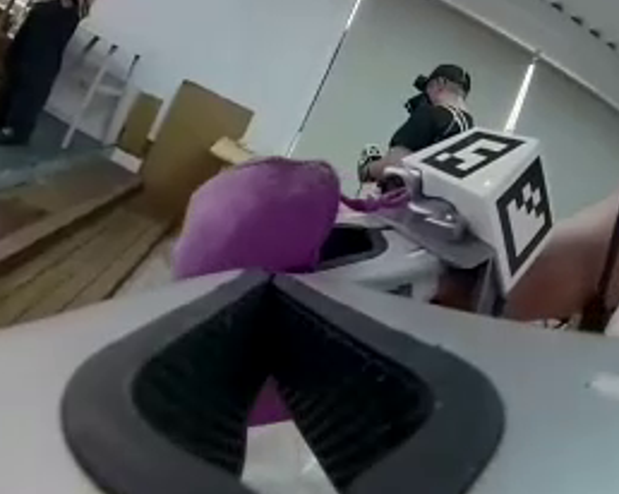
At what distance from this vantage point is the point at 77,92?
233.7cm

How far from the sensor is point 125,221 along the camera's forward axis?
222.3 centimetres

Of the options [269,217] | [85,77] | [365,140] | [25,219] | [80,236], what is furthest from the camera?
[365,140]

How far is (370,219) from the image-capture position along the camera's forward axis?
23.8cm

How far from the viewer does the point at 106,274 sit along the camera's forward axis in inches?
67.61

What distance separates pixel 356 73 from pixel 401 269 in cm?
292.3

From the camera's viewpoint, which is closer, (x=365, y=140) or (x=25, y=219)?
(x=25, y=219)

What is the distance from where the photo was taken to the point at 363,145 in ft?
9.859

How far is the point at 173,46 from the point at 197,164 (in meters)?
1.006

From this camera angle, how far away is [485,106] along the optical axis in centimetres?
300.3

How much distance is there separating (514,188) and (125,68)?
282.2cm

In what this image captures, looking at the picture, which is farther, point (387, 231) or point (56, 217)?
point (56, 217)

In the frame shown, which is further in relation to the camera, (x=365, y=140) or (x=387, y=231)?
(x=365, y=140)

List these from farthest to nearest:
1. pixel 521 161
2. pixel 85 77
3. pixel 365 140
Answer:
1. pixel 365 140
2. pixel 85 77
3. pixel 521 161

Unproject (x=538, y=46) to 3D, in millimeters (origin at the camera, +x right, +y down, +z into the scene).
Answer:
(2196, -1627, 2727)

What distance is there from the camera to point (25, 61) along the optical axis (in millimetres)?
1523

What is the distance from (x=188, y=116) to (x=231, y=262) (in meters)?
2.863

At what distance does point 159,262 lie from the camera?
2.251m

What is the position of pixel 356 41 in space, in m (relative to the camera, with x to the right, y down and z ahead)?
(0.428, -1.636, 2.630)

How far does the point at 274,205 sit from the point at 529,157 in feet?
0.516

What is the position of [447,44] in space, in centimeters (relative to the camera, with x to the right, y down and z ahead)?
(126.7, -165.4, 272.5)

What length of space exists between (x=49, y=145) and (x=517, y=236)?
263.6 cm

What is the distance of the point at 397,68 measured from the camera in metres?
2.767
